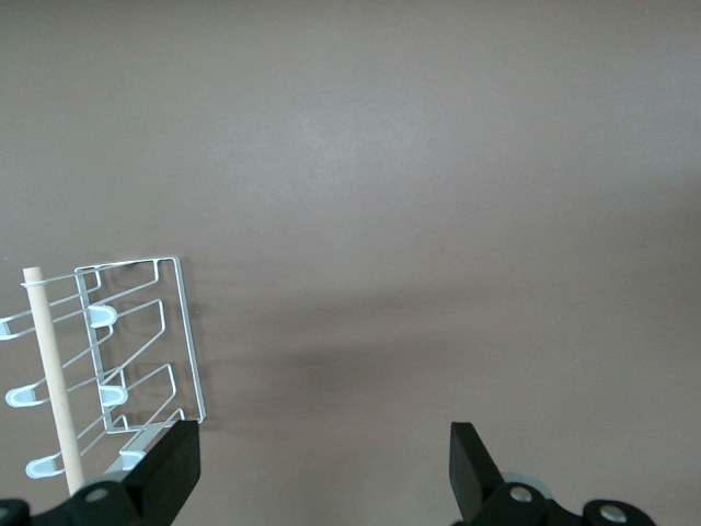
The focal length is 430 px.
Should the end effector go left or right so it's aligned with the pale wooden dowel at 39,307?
left
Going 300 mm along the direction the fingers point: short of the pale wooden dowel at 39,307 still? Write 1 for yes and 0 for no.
0
